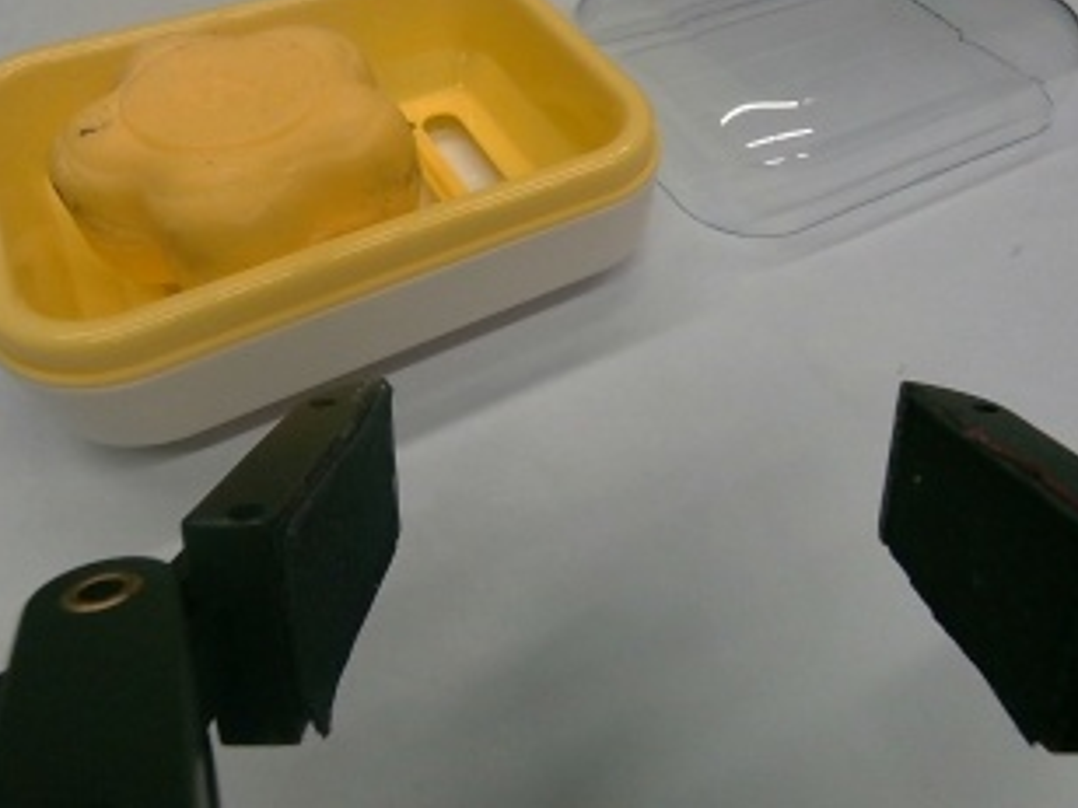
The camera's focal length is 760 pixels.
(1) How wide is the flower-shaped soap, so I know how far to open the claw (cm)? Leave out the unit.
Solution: 5.7
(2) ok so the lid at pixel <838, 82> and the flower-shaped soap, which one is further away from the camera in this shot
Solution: lid
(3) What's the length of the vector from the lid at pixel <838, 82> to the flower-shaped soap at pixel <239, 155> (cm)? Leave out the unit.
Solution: 17.7
